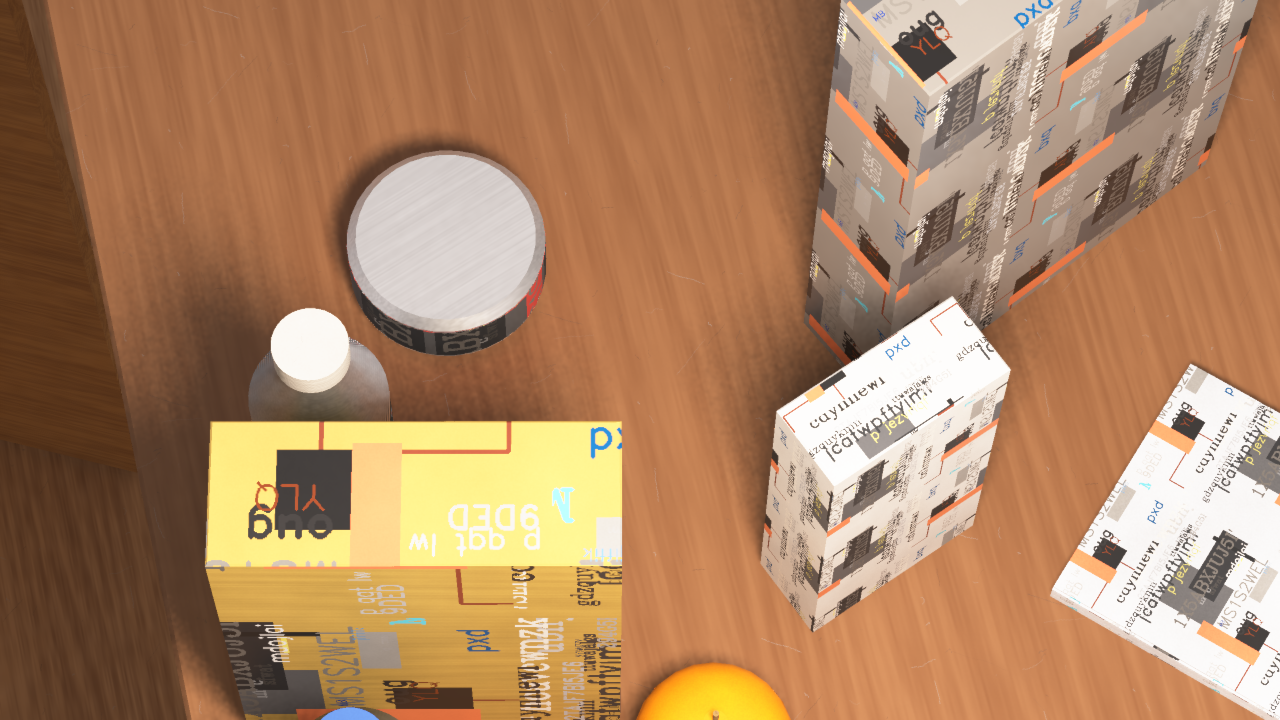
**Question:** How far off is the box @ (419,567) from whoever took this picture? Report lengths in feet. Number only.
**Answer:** 5.0

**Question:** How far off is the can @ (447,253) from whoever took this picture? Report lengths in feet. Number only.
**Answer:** 5.7

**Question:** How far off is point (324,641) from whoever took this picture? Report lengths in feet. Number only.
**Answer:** 5.3

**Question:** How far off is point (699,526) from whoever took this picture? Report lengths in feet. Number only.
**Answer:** 5.7

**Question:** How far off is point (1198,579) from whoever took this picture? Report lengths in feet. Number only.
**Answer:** 5.6

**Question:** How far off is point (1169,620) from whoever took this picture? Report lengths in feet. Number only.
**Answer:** 5.6

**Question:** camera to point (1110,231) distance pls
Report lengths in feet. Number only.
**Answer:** 5.9

